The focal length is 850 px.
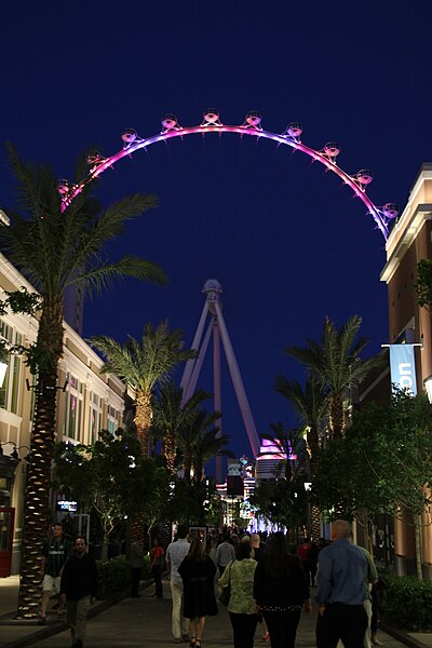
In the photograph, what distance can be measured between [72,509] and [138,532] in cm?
365

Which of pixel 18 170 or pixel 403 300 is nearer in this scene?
pixel 18 170

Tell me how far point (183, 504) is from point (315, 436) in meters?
8.74

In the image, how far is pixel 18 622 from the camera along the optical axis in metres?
17.4

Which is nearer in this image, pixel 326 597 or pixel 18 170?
pixel 326 597

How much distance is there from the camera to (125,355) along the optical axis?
129 ft

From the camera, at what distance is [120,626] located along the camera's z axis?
1819cm

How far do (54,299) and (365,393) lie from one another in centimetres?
3373

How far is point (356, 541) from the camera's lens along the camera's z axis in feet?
177

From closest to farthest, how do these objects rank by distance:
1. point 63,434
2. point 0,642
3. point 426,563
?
point 0,642 → point 426,563 → point 63,434

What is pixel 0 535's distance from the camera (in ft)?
105

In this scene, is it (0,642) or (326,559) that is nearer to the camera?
(326,559)

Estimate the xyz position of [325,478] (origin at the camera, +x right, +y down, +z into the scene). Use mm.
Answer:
(4592, 6492, 35438)

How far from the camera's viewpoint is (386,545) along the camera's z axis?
147 ft

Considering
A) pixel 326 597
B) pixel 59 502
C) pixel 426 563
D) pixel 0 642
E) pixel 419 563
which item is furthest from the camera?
pixel 59 502

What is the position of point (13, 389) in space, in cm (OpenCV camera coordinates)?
(-816, 263, 3409)

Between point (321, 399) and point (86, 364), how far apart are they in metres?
14.5

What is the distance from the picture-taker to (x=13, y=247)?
21.0m

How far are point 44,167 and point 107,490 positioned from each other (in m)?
13.5

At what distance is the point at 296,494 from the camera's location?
57062mm

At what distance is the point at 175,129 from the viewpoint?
153ft

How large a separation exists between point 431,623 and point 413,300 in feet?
58.9

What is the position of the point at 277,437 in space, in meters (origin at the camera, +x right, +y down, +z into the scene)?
(5.66, 10.56, 78.44)
